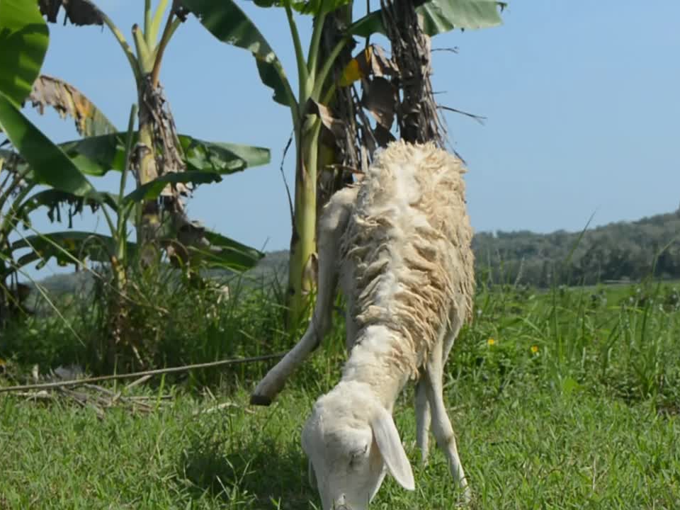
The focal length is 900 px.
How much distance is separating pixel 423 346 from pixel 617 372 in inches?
126

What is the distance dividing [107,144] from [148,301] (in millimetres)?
2211

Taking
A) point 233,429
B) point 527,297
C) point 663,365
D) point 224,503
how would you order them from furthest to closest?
point 527,297, point 663,365, point 233,429, point 224,503

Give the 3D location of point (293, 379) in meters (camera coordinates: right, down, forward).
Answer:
(-0.35, 0.94, 6.87)

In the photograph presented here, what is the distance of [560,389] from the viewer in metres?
6.38

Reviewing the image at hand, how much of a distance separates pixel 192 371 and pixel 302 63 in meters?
2.63

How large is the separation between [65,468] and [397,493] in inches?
67.4

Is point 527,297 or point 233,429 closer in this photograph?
point 233,429

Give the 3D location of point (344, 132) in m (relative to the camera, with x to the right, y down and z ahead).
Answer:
(0.04, -0.98, 7.24)

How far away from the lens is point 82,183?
7868mm

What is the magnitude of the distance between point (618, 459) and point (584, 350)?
8.37 ft

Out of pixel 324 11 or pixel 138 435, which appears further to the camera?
pixel 324 11

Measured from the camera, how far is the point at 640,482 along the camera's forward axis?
13.3 feet

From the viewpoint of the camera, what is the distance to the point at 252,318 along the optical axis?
7668 mm

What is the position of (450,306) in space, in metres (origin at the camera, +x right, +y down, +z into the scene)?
(0.55, 0.25, 4.45)

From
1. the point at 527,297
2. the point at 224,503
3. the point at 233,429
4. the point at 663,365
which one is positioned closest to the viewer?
the point at 224,503

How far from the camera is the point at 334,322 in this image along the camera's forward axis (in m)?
7.22

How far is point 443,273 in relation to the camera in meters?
4.20

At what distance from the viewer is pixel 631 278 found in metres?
8.89

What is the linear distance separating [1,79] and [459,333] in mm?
4555

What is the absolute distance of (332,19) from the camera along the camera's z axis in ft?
24.8

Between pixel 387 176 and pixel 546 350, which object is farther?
pixel 546 350

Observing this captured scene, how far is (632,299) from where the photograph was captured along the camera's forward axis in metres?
7.97
